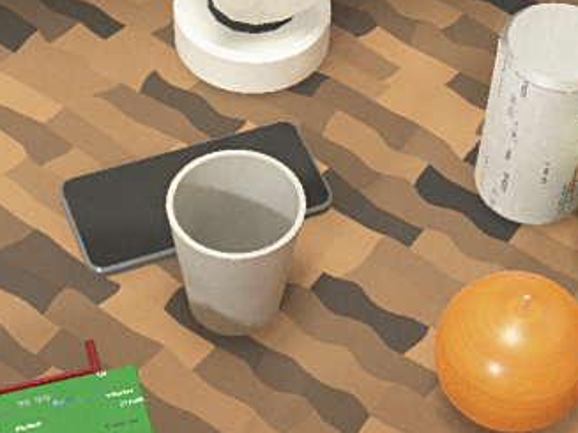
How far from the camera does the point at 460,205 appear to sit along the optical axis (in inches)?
37.85

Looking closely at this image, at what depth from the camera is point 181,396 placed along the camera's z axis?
0.877 metres

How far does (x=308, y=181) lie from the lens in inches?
37.73

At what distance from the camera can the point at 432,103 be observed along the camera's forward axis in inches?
39.77

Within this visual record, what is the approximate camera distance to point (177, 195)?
86.0 cm

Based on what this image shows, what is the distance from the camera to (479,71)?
1.028 m

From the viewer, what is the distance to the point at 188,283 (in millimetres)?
878

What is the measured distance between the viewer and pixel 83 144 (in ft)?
3.218
